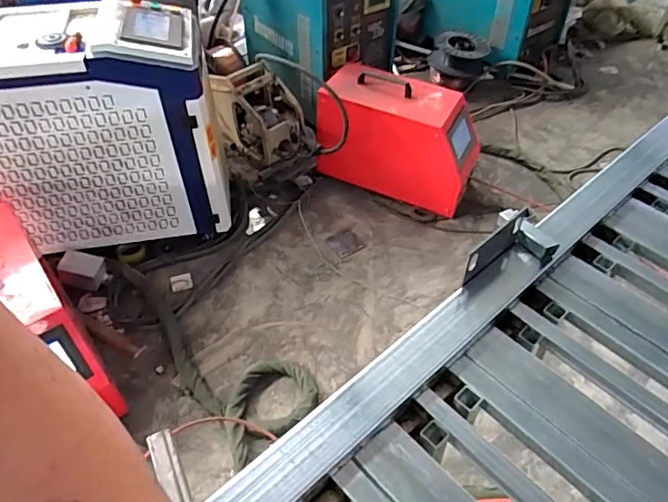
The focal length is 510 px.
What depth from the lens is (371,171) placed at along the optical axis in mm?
1925

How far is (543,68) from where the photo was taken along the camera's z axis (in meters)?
2.508

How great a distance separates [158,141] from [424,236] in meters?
0.920

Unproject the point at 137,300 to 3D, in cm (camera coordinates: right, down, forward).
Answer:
(-60.5, 15.2, 157.8)

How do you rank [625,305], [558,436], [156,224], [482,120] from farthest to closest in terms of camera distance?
[482,120] > [156,224] > [625,305] > [558,436]

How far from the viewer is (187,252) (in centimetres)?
178.9

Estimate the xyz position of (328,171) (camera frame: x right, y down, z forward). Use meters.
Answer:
(-0.023, -0.310, 2.007)

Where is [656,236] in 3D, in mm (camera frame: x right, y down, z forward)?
(425, -20, 676)

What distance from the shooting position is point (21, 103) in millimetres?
1267

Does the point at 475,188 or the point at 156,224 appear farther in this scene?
the point at 475,188

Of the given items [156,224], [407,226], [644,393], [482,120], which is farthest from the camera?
[482,120]

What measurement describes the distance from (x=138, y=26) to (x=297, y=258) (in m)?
0.846

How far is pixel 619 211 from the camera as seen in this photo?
27.16 inches

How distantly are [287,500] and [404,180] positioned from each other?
5.085ft

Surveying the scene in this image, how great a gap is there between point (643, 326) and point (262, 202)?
61.02 inches

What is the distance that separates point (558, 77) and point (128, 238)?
6.989 feet

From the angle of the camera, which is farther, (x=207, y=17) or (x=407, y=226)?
(x=207, y=17)

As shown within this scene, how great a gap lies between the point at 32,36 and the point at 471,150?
4.561 feet

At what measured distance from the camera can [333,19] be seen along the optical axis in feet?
6.191

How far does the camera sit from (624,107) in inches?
93.55

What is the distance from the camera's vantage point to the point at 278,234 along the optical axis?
5.964 ft

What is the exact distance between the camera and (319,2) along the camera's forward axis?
1.870 metres

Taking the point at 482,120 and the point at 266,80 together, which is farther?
the point at 482,120
